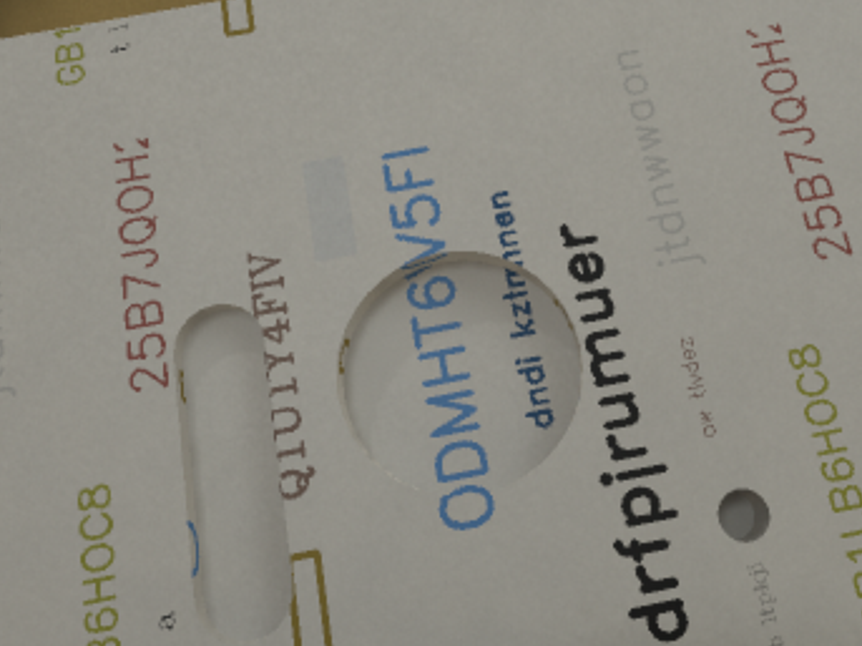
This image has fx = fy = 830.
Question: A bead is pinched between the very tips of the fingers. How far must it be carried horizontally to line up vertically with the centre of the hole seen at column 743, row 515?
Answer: 46 mm

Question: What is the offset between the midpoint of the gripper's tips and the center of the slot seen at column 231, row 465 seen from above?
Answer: 54 mm

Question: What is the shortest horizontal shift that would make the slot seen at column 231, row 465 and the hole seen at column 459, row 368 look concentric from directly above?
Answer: 41 mm

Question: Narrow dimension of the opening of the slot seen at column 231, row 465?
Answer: 16 mm

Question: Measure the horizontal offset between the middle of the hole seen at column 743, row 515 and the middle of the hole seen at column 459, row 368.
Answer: 53 mm

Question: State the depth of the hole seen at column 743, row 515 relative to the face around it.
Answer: 10 mm

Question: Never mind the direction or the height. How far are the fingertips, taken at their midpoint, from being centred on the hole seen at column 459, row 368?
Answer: 47 mm

